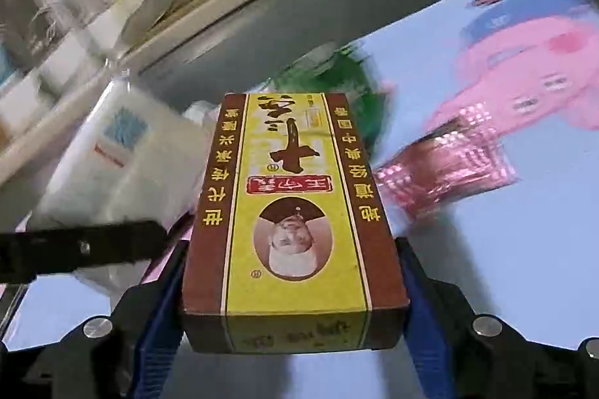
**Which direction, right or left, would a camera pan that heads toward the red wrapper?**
right

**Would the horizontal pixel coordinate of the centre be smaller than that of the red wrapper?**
yes

